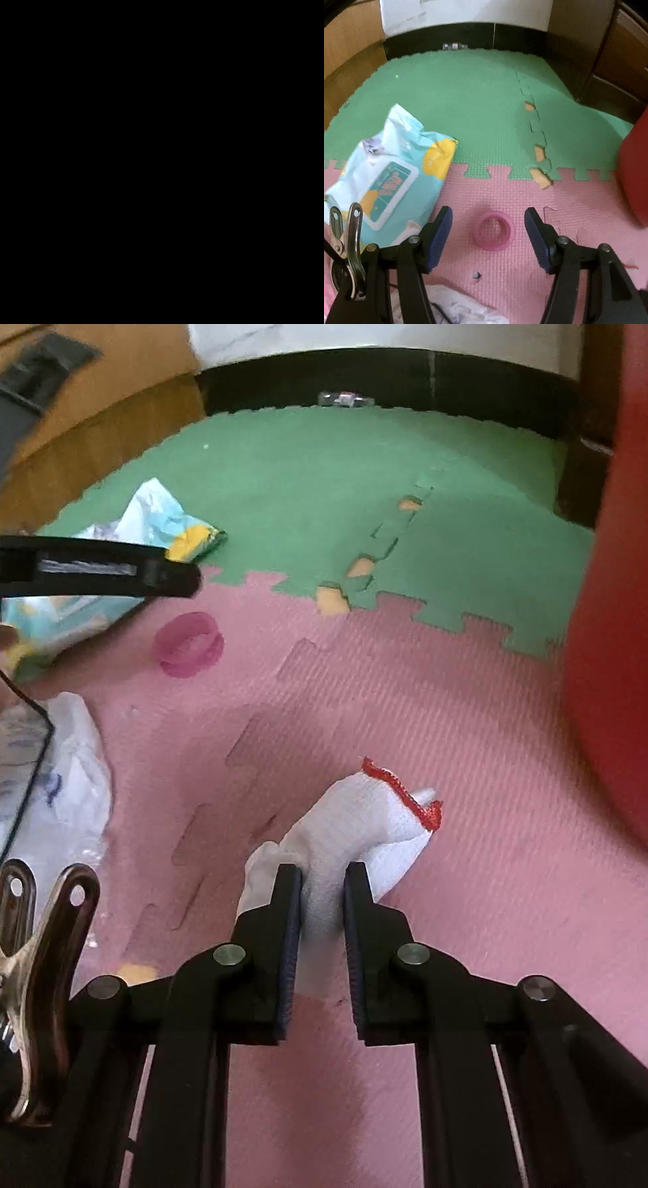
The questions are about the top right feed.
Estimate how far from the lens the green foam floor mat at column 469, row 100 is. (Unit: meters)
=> 0.282
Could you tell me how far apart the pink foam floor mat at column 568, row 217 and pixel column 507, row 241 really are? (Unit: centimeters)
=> 8.8
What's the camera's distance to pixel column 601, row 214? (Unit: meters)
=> 0.170
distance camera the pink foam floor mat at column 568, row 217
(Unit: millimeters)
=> 169
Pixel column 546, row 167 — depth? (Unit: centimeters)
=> 20.7
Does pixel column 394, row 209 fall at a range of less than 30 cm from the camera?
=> Yes
